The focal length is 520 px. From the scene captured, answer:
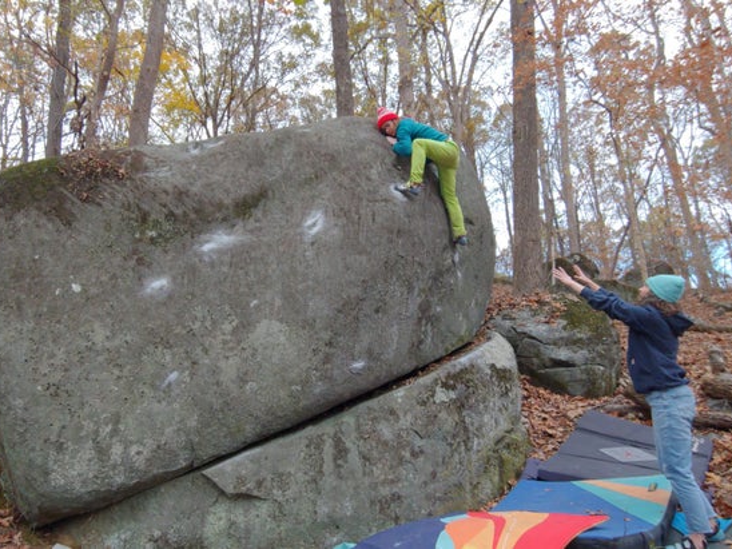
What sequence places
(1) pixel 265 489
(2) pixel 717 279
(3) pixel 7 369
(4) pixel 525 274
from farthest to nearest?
(2) pixel 717 279 > (4) pixel 525 274 > (1) pixel 265 489 > (3) pixel 7 369

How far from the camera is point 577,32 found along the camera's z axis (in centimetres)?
1369

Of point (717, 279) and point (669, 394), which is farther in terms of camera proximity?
point (717, 279)

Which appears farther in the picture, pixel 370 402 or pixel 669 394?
pixel 370 402

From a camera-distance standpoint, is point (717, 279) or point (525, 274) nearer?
point (525, 274)

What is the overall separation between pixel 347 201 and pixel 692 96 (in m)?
16.4

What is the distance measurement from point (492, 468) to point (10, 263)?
15.5 feet

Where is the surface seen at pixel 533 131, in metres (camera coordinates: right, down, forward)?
(3.24, -2.80, 10.41)

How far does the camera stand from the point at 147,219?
168 inches

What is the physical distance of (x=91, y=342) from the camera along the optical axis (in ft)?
12.5

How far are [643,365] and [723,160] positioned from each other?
20.1 metres

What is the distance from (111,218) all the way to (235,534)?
2.77m

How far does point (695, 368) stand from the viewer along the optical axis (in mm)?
8987

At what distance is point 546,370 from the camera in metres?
7.56

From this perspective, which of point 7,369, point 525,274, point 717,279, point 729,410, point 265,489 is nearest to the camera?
point 7,369

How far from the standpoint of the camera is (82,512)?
373 centimetres

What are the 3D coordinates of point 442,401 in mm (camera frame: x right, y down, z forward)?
(745, 1251, 5178)

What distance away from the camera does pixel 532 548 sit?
140 inches

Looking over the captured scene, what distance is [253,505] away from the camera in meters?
4.14

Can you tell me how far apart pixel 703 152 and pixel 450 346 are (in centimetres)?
2872

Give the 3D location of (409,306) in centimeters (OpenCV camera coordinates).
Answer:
(44, 33, 539)

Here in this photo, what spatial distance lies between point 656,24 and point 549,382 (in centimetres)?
1525

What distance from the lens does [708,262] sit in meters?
29.0
